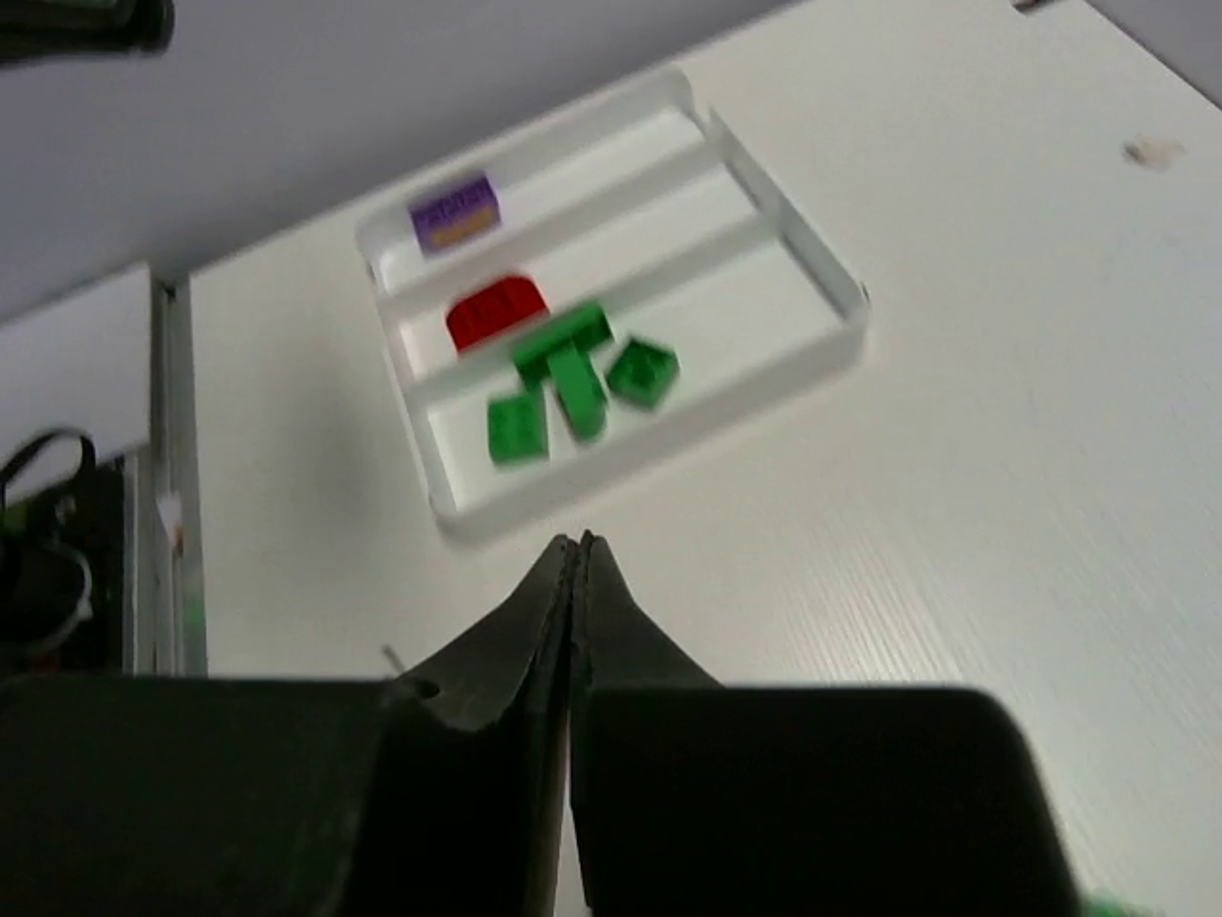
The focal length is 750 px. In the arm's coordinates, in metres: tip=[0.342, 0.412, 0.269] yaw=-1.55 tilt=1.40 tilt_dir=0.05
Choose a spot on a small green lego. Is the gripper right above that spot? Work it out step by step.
Small green lego: at (516, 419)
Where the gripper would land: (707, 749)
Error right in the image: about -0.099 m
Error up in the image: about 0.184 m
Image right, in the arm's axes = (cos(yaw), sin(yaw)) = (cos(-1.55), sin(-1.55)) = (0.021, -1.000)
Image up, in the arm's axes = (-sin(yaw), cos(yaw)) = (1.000, 0.021)
Move = error right * image right + error up * image up = -0.099 * (0.021, -1.000) + 0.184 * (1.000, 0.021) = (0.182, 0.103) m
Goal = tip + move = (0.342, 0.412) + (0.182, 0.103) = (0.524, 0.515) m
Distance to move = sqrt(0.182^2 + 0.103^2) = 0.209 m
Lined up (within 0.02 m)? 0.209 >= 0.02, so no
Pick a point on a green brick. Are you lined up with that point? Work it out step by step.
Green brick: at (642, 373)
Where the gripper would land: (707, 749)
Error right in the image: about -0.023 m
Error up in the image: about 0.205 m
Image right, in the arm's axes = (cos(yaw), sin(yaw)) = (cos(-1.55), sin(-1.55)) = (0.021, -1.000)
Image up, in the arm's axes = (-sin(yaw), cos(yaw)) = (1.000, 0.021)
Move = error right * image right + error up * image up = -0.023 * (0.021, -1.000) + 0.205 * (1.000, 0.021) = (0.205, 0.027) m
Goal = tip + move = (0.342, 0.412) + (0.205, 0.027) = (0.547, 0.439) m
Distance to move = sqrt(0.205^2 + 0.027^2) = 0.207 m
Lined up (within 0.02 m)? 0.207 >= 0.02, so no
